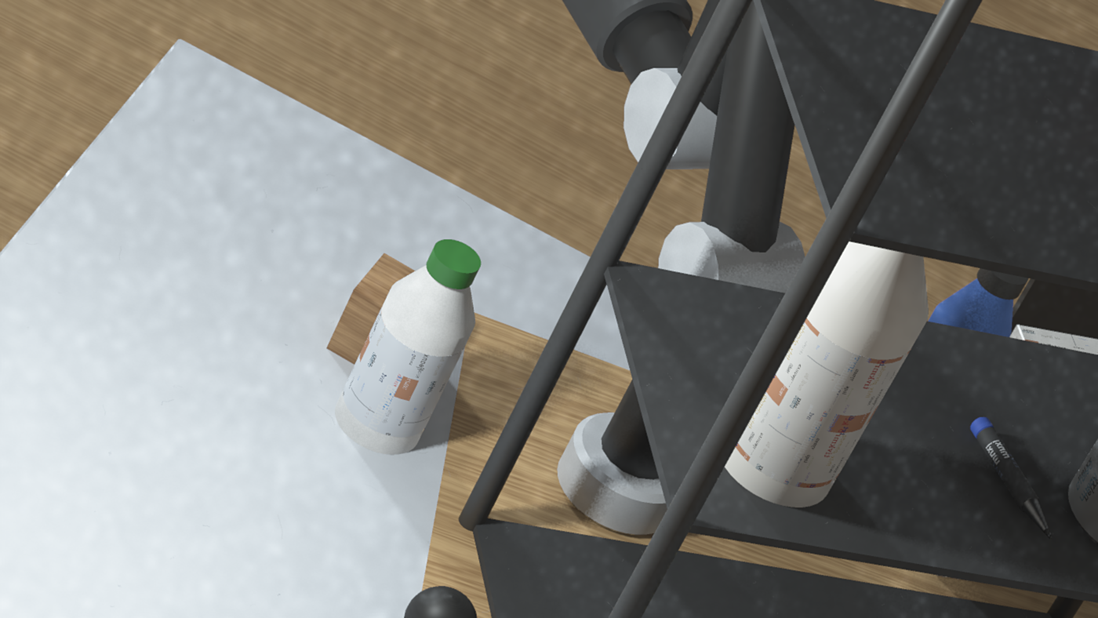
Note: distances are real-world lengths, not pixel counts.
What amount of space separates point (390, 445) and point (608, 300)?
10.49 inches

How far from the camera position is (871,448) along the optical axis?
2322mm

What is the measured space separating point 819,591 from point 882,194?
48.9 centimetres

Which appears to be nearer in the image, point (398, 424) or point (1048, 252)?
point (1048, 252)

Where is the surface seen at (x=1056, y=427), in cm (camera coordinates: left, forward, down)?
(-29.5, 240.7, 6.9)

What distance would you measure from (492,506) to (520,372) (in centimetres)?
16.6

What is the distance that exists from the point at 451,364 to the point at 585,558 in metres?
0.14

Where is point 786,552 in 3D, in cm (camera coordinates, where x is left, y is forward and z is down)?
(-14.8, 258.2, 15.2)

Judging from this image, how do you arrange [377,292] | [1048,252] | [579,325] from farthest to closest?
[377,292] → [579,325] → [1048,252]

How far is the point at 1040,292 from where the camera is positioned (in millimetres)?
3993

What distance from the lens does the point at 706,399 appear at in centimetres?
229.8

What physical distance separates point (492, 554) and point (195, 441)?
188 millimetres

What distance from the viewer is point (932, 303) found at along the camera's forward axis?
4522mm

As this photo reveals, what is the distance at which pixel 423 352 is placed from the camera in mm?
2457

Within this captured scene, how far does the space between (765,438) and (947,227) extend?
0.583 feet

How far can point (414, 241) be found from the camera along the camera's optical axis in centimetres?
268.2

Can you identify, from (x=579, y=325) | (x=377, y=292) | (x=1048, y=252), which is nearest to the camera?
(x=1048, y=252)

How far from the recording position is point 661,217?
175.15 inches

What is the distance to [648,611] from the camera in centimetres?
247.8

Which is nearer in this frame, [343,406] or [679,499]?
[679,499]

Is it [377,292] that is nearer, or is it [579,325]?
[579,325]

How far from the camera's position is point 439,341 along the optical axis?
245.3cm

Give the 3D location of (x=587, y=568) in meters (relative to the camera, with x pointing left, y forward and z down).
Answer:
(-0.023, 2.487, 0.156)
